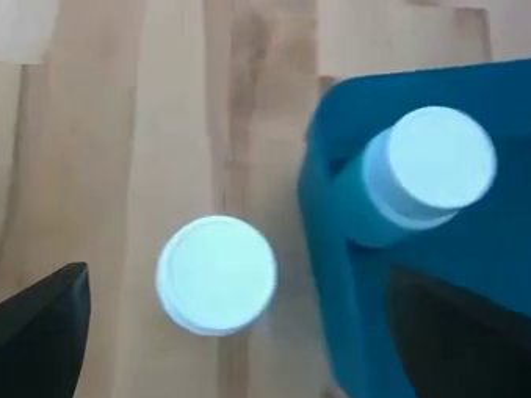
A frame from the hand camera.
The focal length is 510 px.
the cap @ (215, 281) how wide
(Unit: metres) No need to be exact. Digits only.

0.04

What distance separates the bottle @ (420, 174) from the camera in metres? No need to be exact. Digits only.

0.16

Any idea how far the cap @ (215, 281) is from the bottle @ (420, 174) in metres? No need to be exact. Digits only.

0.07

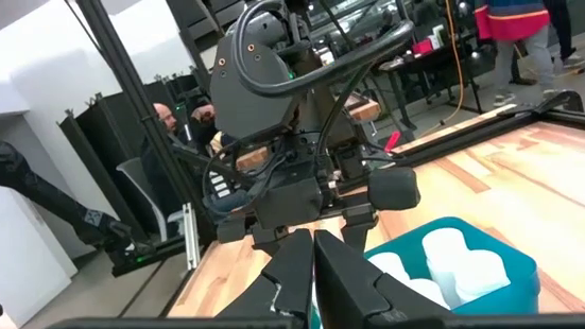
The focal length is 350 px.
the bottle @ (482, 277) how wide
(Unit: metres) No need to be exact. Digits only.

0.04

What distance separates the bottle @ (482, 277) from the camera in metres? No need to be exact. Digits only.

0.26

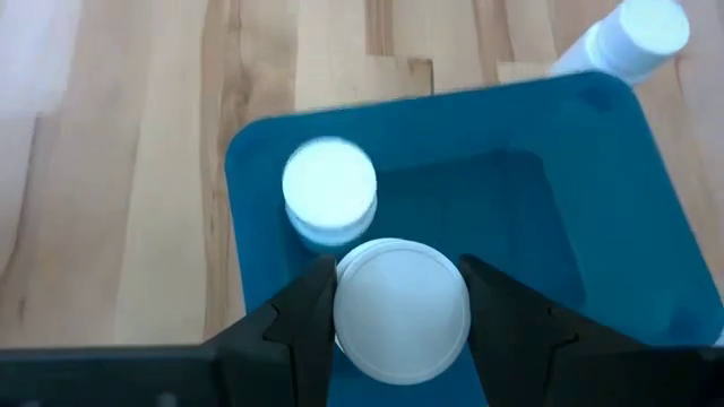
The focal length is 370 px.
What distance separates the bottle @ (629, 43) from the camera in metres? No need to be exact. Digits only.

0.17

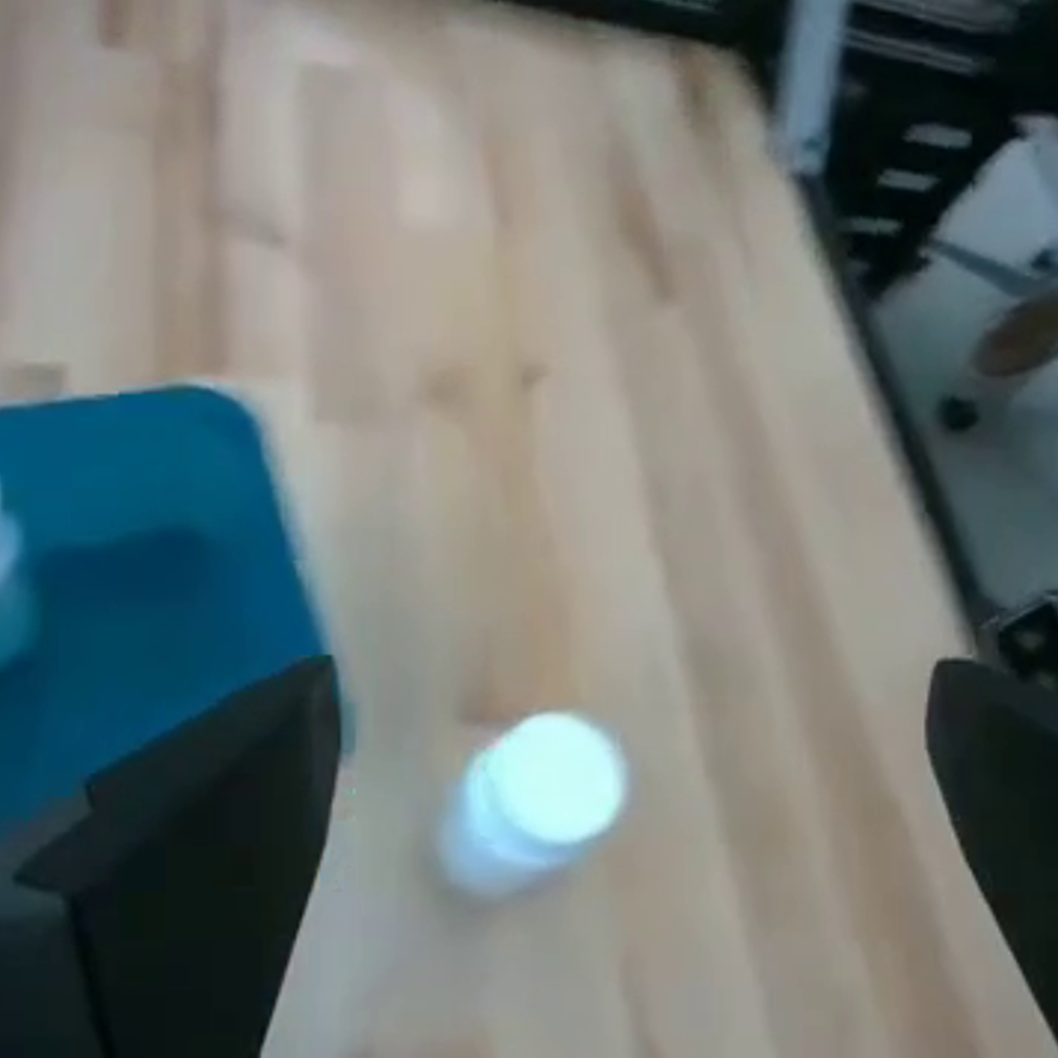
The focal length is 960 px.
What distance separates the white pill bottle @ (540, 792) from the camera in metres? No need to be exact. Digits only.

0.25

